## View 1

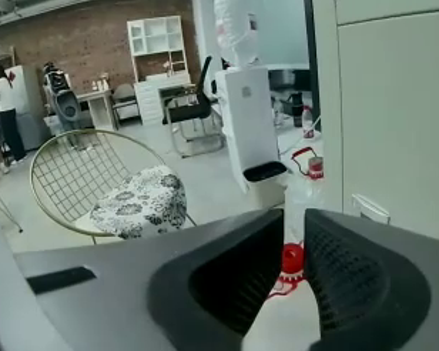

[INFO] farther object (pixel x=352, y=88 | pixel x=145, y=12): pixel x=145, y=12
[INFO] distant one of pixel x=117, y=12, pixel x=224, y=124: pixel x=117, y=12
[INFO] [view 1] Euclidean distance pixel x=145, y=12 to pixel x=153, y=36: 47 centimetres
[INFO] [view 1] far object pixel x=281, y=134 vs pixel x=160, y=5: pixel x=160, y=5
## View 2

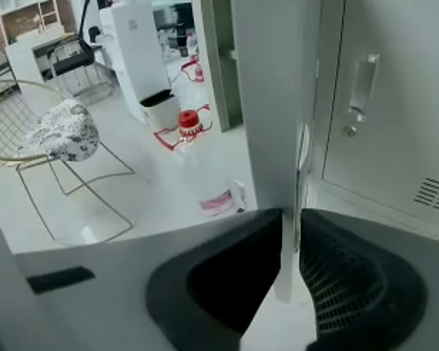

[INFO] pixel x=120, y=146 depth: 154 centimetres
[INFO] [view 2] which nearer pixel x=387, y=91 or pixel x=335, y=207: pixel x=387, y=91
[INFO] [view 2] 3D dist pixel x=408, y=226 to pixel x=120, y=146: 163 centimetres
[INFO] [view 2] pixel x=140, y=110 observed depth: 152 centimetres
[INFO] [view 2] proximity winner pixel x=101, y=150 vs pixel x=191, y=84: pixel x=191, y=84
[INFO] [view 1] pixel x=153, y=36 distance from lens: 348 centimetres
